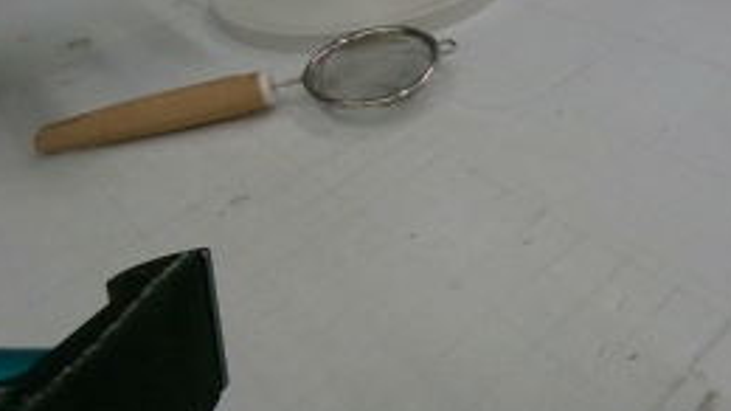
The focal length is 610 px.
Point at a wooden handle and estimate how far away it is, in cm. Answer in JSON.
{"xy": [206, 102], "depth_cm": 30.0}
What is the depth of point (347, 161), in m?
0.274
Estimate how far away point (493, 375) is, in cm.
18.7
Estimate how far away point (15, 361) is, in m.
0.070
